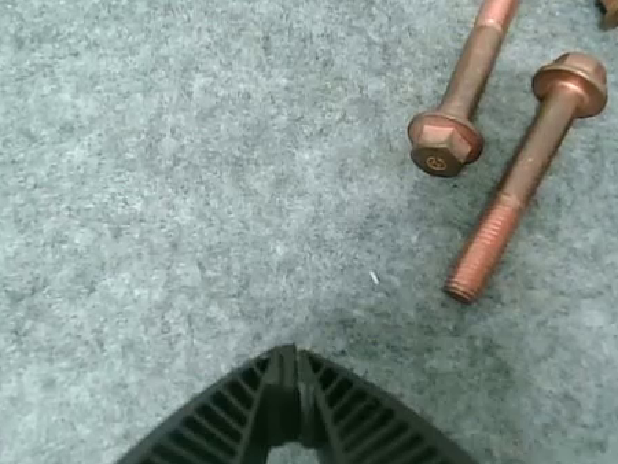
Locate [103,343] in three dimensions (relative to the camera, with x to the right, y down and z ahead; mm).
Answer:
(-41, 23, 127)

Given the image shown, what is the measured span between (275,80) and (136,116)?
31 millimetres

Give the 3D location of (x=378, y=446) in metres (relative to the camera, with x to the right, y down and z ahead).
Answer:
(0.011, 0.034, 0.098)

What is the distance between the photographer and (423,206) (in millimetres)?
139

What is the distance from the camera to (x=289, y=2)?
14.1cm

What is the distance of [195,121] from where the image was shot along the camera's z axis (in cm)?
13.6

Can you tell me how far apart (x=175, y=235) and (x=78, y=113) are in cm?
3.2

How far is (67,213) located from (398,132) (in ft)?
0.239

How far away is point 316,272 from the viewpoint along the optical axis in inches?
5.25

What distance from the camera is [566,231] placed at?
0.141m

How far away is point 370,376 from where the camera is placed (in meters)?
0.128

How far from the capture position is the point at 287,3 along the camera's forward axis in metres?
0.141

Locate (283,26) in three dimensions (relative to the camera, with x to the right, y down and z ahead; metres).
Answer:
(-0.006, -0.046, 0.141)

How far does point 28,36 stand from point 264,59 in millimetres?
49

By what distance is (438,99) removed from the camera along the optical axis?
0.142 m

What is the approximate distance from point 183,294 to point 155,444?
37 mm

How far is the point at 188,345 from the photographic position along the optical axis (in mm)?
128

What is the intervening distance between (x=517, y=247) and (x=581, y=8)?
0.060 m
